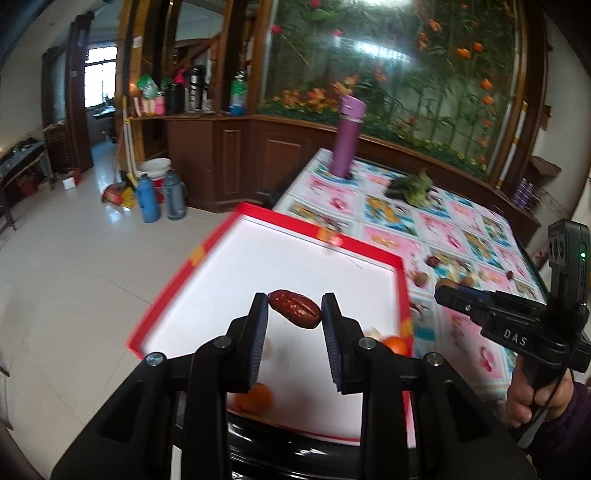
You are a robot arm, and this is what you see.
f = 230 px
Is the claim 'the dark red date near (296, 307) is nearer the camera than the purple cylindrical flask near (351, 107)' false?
no
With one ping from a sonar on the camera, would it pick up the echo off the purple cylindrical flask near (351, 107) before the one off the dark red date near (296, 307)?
no
